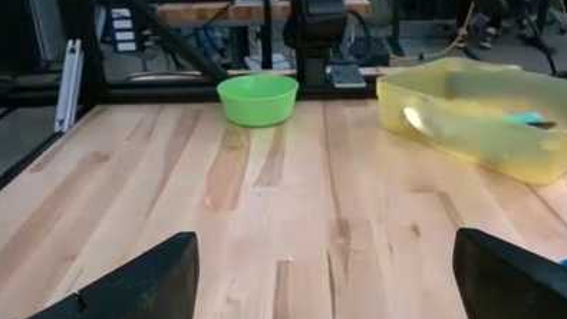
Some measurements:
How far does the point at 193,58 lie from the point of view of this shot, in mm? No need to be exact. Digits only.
743
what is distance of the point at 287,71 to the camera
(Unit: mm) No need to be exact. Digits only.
833
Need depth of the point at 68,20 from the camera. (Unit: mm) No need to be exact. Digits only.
715
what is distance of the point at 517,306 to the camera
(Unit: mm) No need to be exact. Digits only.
87
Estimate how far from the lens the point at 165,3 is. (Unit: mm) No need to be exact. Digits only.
1802
